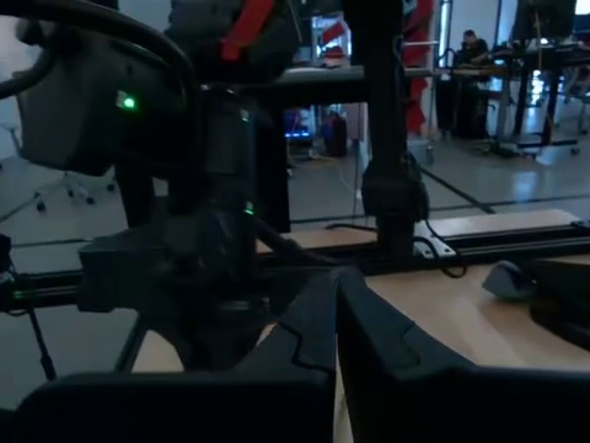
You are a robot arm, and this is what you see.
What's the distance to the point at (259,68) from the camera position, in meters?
0.24 meters
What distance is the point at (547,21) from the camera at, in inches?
143 inches
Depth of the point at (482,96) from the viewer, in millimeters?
4558 millimeters
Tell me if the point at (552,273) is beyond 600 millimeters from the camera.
no
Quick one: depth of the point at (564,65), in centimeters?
371 centimeters
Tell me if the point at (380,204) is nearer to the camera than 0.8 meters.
yes
